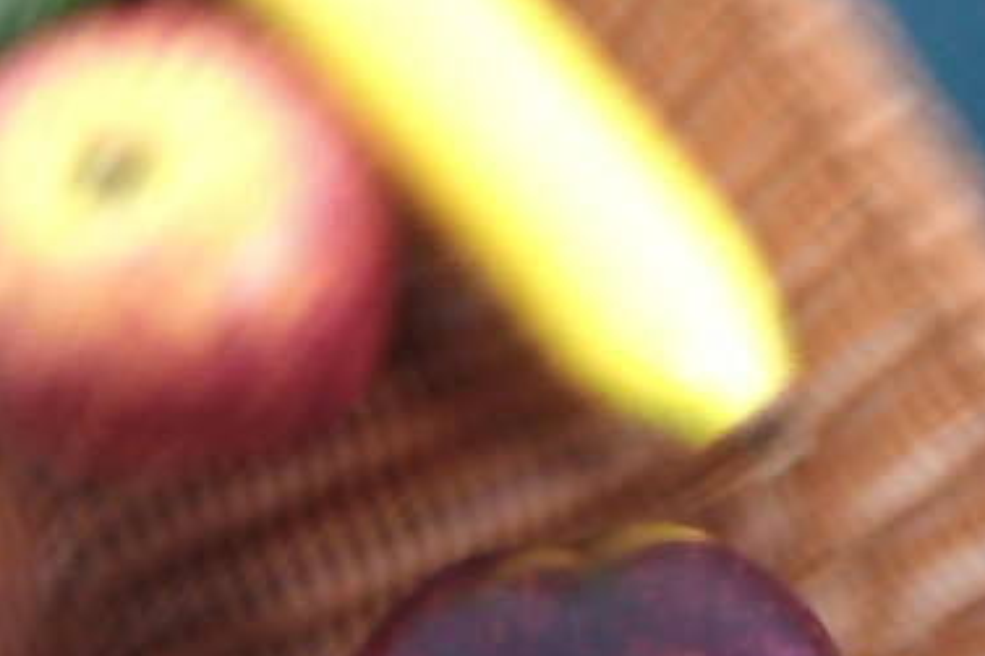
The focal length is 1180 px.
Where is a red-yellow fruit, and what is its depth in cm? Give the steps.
Position in the image: (137, 233)
Edge pixels: (83, 20), (205, 447)
Size in pixels = √((205 − 83)² + (447 − 20)²) = 444 px
Real size ≈ 6.7 cm
Depth = focal length × real size / size in pixels = 1180 × 6.7 / 444 = 17.8 cm
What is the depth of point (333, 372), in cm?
18.3
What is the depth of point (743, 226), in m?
0.22
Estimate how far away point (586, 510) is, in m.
0.23
